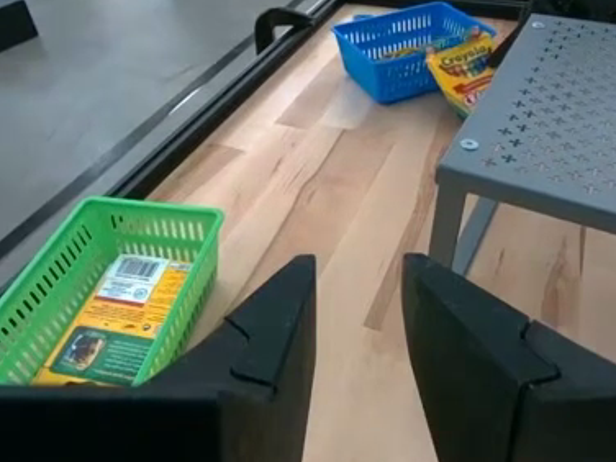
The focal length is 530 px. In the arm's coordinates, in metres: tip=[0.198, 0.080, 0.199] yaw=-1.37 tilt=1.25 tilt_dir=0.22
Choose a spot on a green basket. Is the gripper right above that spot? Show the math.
Green basket: pixel (95, 289)
Going straight down, the gripper lands: below the picture
Error right in the picture ~ -0.179 m
Error up in the picture ~ 0.170 m
Picture right, in the arm's axes = (cos(yaw), sin(yaw)) = (cos(-1.37), sin(-1.37)) = (0.199, -0.980)
Picture up, in the arm's axes = (-sin(yaw), cos(yaw)) = (0.980, 0.199)
Move = error right * picture right + error up * picture up = -0.179 * (0.199, -0.980) + 0.170 * (0.980, 0.199) = (0.131, 0.209) m
Goal = tip + move = (0.198, 0.080) + (0.131, 0.209) = (0.329, 0.289) m
Length of the move = sqrt(0.131**2 + 0.209**2) = 0.247 m
Lined up (within 0.02 m)? 0.247 >= 0.02, so no
